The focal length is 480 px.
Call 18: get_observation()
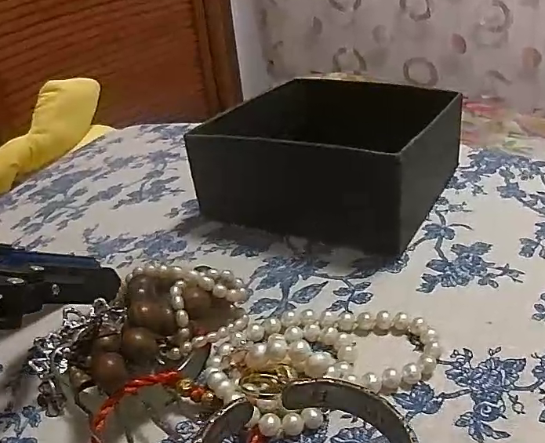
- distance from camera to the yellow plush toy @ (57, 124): 68.4 centimeters
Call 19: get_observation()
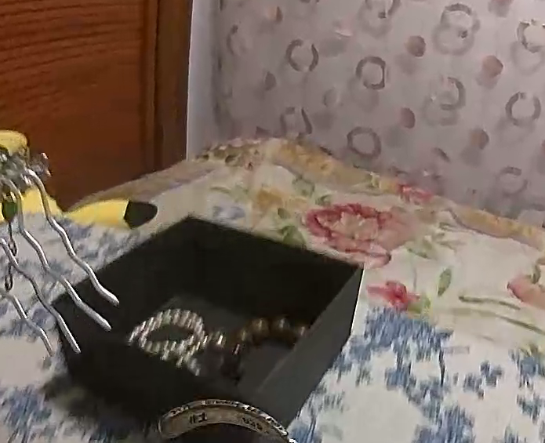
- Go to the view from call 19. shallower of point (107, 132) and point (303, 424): point (303, 424)
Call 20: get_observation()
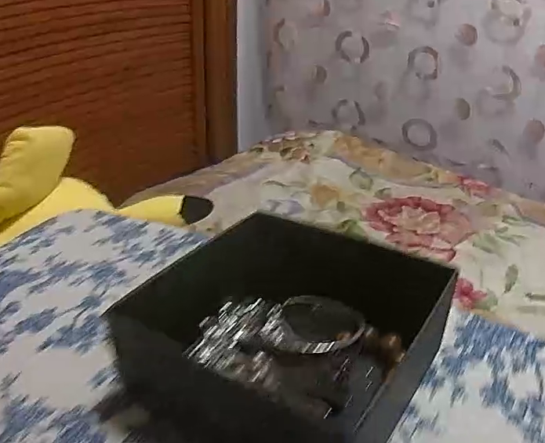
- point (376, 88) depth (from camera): 205.5 centimeters
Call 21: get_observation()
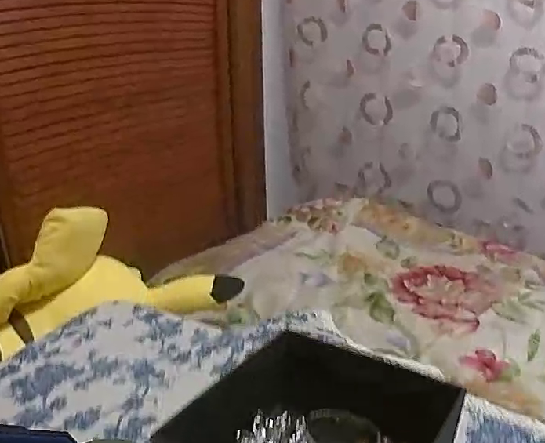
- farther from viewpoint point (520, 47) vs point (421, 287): point (520, 47)
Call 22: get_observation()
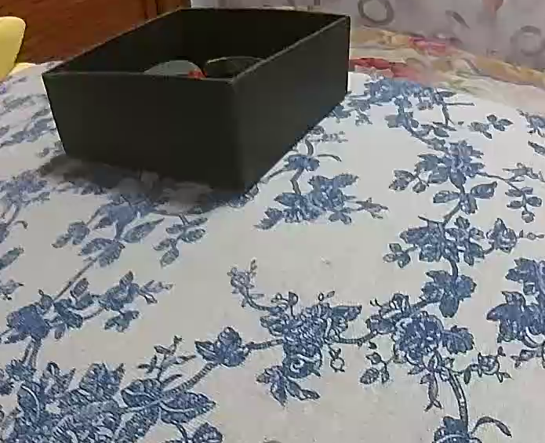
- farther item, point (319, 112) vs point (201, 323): point (319, 112)
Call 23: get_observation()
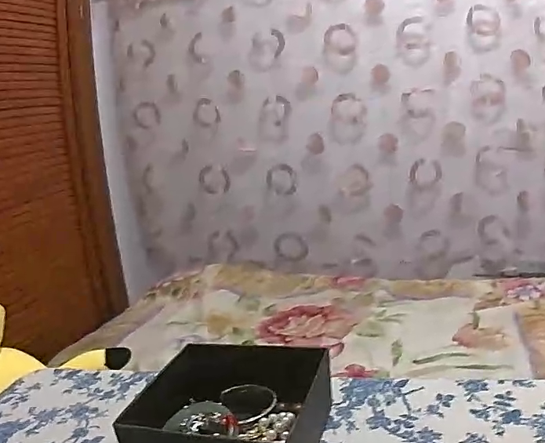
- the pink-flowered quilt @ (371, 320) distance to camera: 122.3 centimeters
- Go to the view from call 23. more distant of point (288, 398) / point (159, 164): point (159, 164)
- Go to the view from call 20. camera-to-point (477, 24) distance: 172.8 centimeters
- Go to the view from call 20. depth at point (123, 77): 109.3 centimeters
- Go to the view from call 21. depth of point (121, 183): 109.4 centimeters
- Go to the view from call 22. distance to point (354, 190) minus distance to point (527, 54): -153.3 centimeters
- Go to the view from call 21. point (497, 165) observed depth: 186.8 centimeters
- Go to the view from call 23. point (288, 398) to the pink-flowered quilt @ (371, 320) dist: 88.8 centimeters
